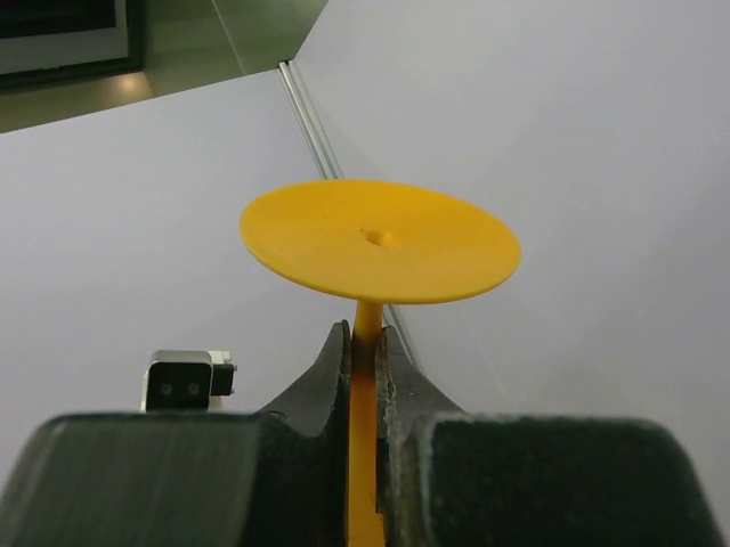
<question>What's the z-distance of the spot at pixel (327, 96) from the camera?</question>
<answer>Looks like 31.8 in.</answer>
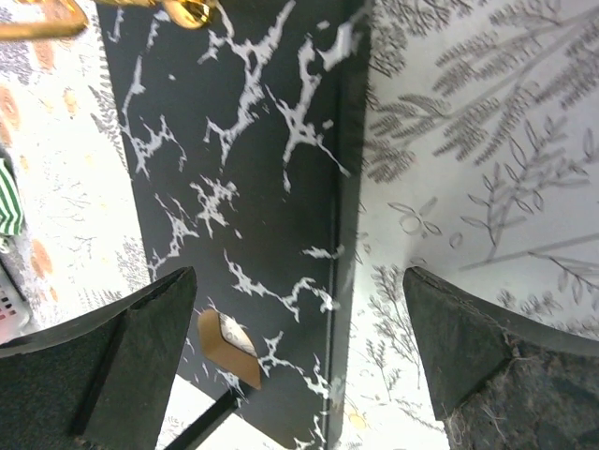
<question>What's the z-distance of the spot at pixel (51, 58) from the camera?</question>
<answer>Looks like 10.0 in.</answer>
